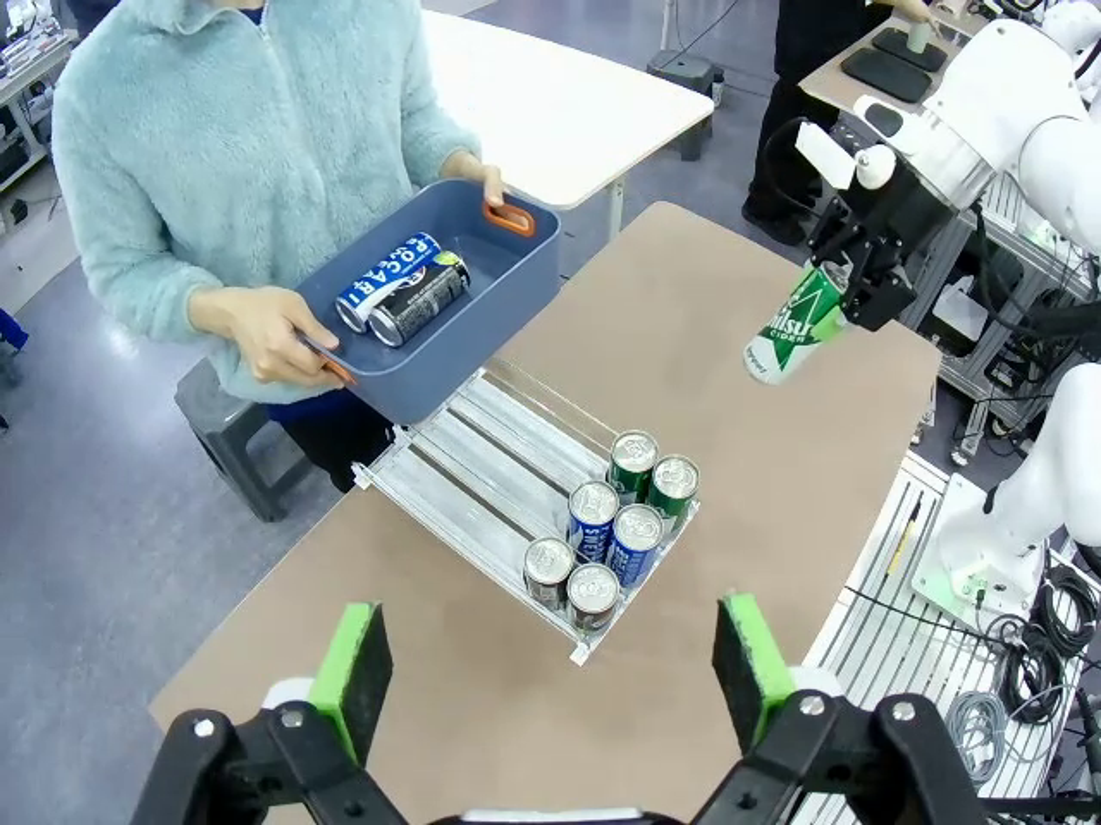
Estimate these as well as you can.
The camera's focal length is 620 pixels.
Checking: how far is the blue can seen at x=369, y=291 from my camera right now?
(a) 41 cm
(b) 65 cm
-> b
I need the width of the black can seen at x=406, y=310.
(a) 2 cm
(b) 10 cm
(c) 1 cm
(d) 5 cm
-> d
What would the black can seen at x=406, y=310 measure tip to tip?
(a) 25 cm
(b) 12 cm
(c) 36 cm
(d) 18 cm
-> b
